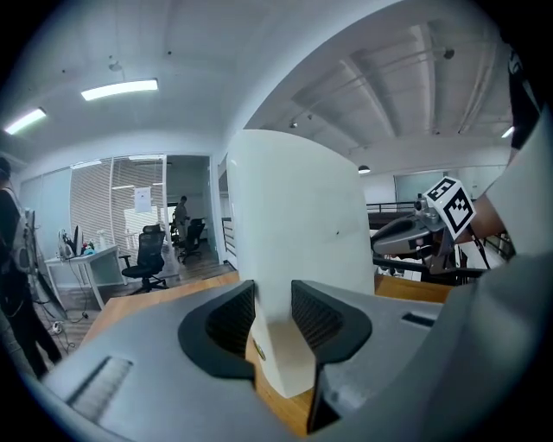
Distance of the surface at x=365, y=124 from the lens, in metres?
3.227 metres

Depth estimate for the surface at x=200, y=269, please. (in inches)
95.7 inches

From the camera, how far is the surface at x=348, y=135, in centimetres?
392.5 centimetres

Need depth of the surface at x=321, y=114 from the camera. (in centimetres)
290.3 centimetres

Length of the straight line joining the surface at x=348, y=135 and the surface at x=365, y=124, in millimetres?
767 millimetres

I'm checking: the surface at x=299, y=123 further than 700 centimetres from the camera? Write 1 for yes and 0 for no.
0

